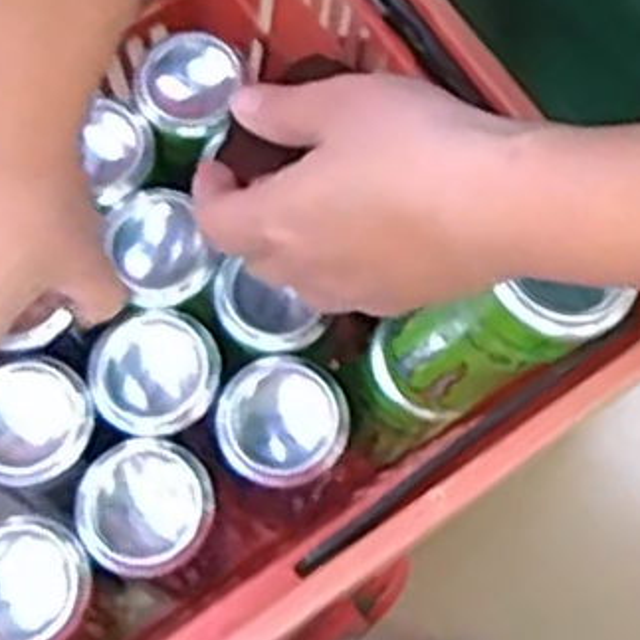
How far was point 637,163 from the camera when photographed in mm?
321

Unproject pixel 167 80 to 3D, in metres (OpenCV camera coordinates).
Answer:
(-0.072, -0.113, 0.578)

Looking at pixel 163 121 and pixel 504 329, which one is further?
pixel 163 121

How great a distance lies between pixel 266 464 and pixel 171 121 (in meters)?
0.175

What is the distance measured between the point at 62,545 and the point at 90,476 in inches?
1.37

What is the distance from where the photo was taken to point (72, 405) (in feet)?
1.802

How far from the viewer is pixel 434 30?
1.604 ft

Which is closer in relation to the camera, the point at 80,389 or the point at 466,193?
the point at 466,193

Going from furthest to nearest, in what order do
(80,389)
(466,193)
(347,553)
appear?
(80,389) → (347,553) → (466,193)

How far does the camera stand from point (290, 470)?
53.9 centimetres

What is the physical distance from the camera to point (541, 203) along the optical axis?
33.0 centimetres

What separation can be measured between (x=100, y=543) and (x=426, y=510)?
0.167 metres

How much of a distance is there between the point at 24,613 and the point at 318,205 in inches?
9.66

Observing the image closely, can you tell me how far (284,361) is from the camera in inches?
21.71

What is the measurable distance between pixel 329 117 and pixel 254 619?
168 mm

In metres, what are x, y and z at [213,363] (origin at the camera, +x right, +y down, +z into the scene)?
(-0.047, 0.018, 0.552)

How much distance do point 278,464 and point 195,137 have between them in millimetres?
168

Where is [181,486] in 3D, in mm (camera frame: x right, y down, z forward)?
(-57, 68, 531)

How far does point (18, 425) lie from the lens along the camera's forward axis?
54.2 centimetres

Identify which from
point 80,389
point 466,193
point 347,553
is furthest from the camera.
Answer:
point 80,389

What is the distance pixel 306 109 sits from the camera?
384 millimetres

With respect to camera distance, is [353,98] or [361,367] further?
[361,367]

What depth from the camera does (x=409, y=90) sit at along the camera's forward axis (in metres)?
0.363
